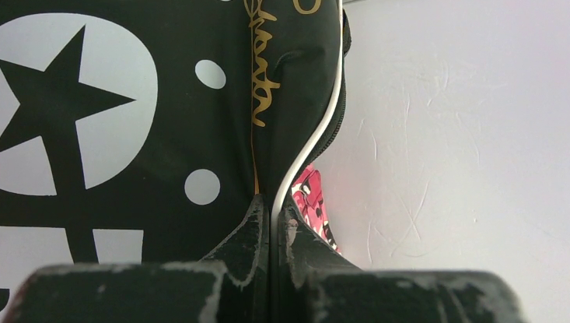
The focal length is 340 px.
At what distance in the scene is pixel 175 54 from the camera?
21.7cm

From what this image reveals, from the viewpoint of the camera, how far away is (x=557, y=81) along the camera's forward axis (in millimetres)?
654

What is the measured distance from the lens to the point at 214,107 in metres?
0.21

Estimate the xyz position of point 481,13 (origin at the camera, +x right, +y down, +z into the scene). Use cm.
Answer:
(40.5, -30.5, 68.9)

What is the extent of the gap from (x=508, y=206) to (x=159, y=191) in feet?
2.46

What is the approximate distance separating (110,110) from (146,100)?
0.02 metres

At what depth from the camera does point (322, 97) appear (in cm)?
14.6

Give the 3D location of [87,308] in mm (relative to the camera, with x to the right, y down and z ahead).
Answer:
(-18, 14, 31)

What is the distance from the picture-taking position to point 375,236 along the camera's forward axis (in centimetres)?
82.2

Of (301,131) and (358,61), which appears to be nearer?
(301,131)

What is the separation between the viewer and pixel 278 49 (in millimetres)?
161

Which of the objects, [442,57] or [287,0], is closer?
[287,0]

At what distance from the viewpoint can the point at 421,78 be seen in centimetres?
74.6

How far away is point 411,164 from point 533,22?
1.190 ft

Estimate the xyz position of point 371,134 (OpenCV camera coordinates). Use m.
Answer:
(0.204, -0.065, 0.800)

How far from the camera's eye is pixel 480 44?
0.70m

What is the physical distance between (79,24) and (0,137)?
0.08 meters

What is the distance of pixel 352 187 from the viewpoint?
830 millimetres

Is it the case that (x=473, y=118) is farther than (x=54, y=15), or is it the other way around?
(x=473, y=118)

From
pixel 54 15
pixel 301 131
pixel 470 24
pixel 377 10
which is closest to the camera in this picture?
pixel 301 131

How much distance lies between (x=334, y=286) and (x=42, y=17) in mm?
260

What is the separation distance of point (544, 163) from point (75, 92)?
0.81m

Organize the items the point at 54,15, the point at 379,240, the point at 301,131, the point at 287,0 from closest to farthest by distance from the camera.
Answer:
the point at 301,131
the point at 287,0
the point at 54,15
the point at 379,240
